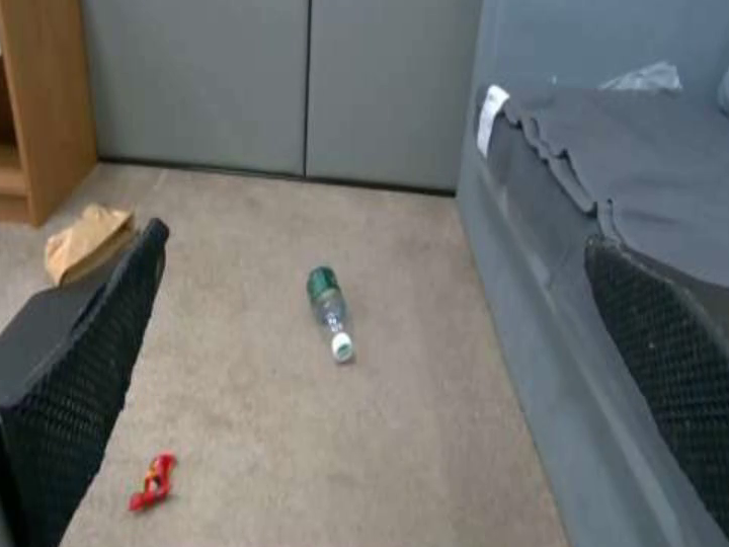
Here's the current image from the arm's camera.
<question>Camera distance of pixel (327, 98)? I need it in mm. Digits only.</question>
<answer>1243</answer>
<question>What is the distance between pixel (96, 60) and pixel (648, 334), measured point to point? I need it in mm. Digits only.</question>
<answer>1385</answer>
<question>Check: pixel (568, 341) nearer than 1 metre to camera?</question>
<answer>yes</answer>
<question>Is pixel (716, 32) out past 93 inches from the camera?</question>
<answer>no</answer>
